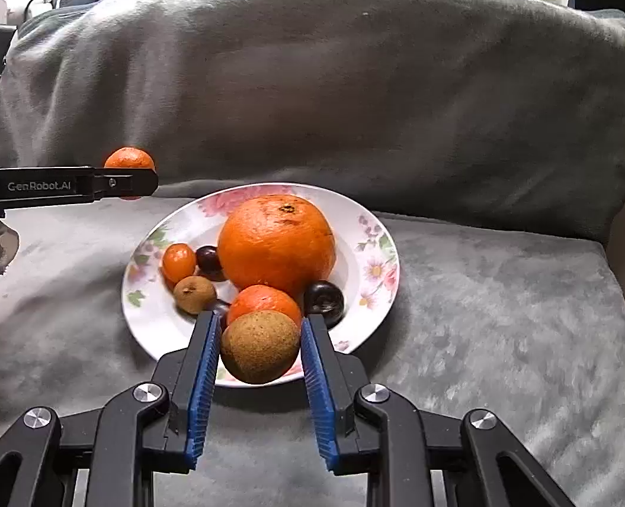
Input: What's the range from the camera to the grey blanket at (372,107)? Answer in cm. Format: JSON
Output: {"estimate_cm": 25.9}
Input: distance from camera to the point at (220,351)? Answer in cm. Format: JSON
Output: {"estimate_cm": 12.0}
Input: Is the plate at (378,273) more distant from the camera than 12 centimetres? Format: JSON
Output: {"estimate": true}
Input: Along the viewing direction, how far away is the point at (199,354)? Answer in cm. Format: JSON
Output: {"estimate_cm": 9.2}
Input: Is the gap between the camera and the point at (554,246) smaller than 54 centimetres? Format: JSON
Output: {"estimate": true}
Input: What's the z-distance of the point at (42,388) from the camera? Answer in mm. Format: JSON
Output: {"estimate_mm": 179}
